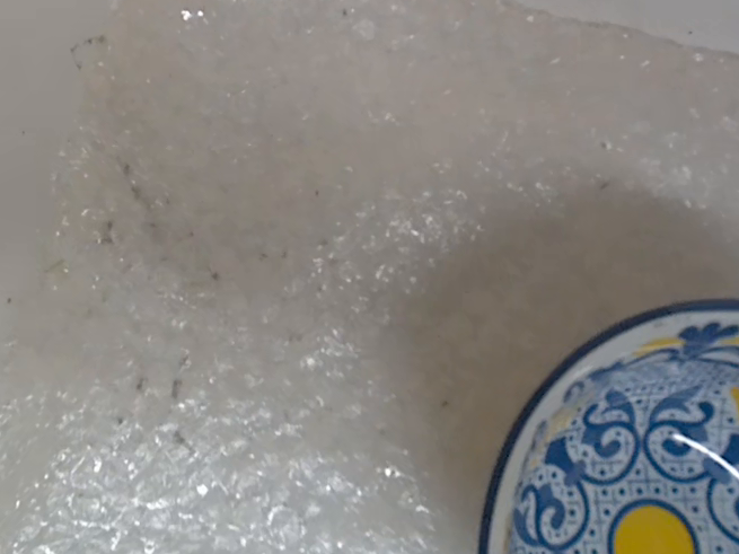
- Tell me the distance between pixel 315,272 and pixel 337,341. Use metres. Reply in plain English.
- The estimated distance from pixel 337,341 to pixel 315,272 is 0.020 m.
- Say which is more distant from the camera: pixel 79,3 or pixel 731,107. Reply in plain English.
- When pixel 79,3 and pixel 731,107 are compared by camera distance, the farther is pixel 731,107.
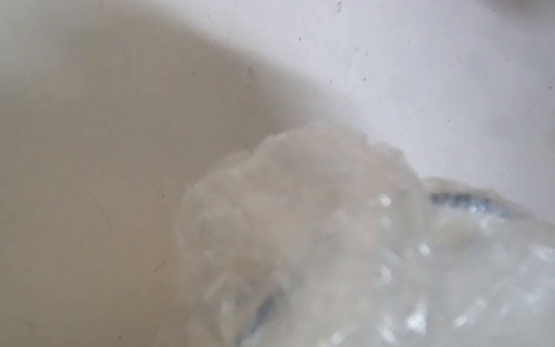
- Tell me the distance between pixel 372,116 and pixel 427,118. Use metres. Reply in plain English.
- The estimated distance from pixel 427,118 to pixel 372,116 is 0.043 m.
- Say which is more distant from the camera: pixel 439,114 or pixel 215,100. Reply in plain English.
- When pixel 439,114 and pixel 215,100 are compared by camera distance, the farther is pixel 439,114.
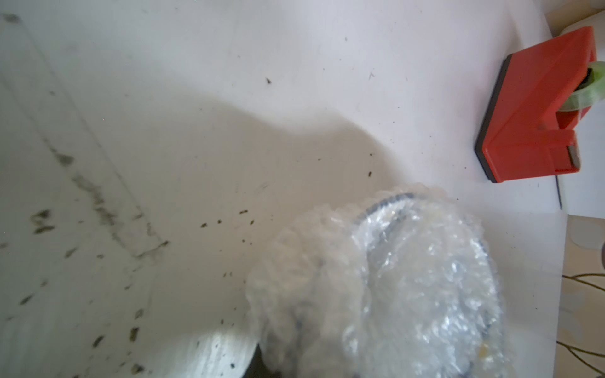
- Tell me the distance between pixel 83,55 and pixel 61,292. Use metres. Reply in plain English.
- The estimated distance from pixel 61,292 to pixel 83,55 is 0.077 m.
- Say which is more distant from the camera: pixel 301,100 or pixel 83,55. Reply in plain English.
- When pixel 301,100 and pixel 83,55 are compared by camera distance, the farther is pixel 301,100.
